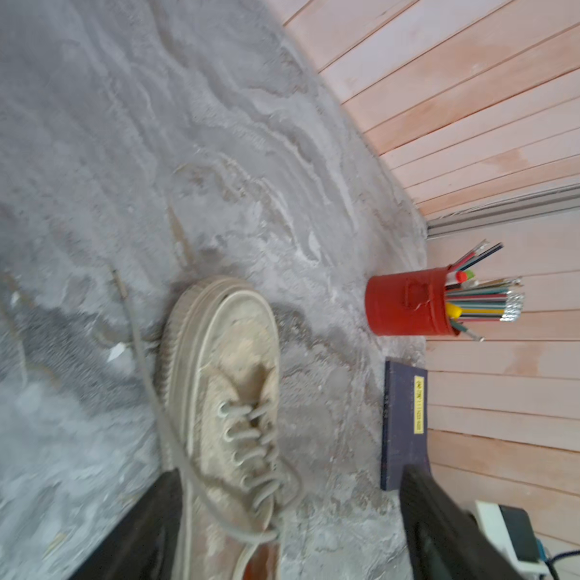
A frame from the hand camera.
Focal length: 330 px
Only counting the approach direction, the beige sneaker at (218, 371) is forward of the fingertip plane by 11.5 cm.
For alignment with the beige sneaker at (218, 371), the direction of travel is left.
